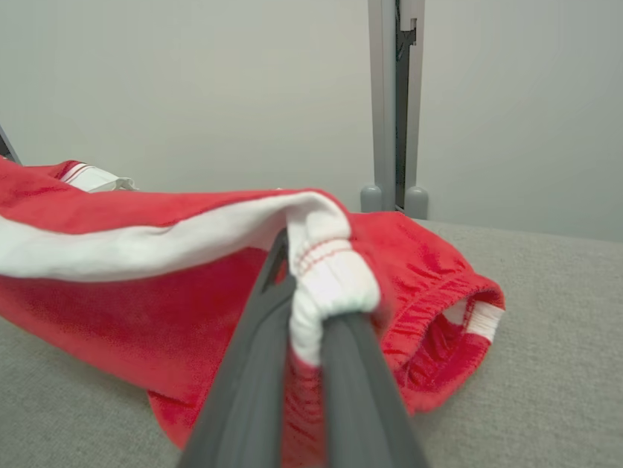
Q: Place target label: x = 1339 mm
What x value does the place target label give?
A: The label gives an x value of 1339 mm.
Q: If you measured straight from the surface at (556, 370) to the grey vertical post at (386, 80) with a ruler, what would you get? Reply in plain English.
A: Just about 18.2 in.
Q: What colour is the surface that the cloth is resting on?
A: The surface is grey.
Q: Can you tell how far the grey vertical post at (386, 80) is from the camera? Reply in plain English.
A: Depth: 21.4 in.
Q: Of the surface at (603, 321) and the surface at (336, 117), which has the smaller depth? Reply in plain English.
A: The surface at (603, 321).
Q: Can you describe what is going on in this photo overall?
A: A dark two-fingered gripper is pinching part of a red and white garment and holding it up. The rest of the fabric lies crumpled on a grey surface. Behind it are pale panels with upright posts between them.
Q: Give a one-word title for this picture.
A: Laundry
